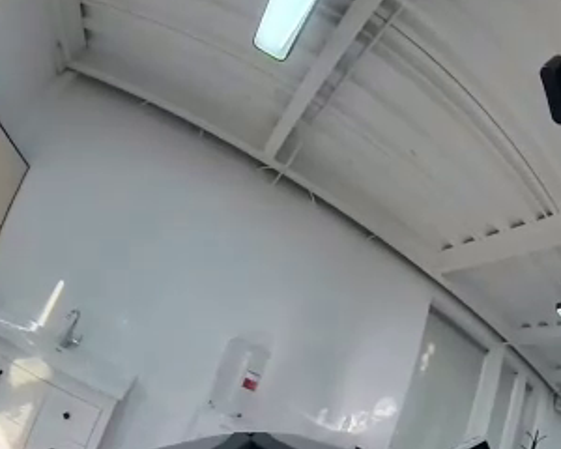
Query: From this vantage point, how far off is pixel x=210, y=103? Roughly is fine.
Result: About 236 centimeters.
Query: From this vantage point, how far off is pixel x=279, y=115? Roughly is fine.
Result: About 226 centimeters.
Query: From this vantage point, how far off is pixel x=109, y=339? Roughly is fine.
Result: About 156 centimeters.
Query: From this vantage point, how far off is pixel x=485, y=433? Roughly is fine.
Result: About 261 centimeters.
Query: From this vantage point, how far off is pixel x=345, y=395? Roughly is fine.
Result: About 207 centimeters.
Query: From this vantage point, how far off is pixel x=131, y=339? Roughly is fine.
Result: About 162 centimeters.
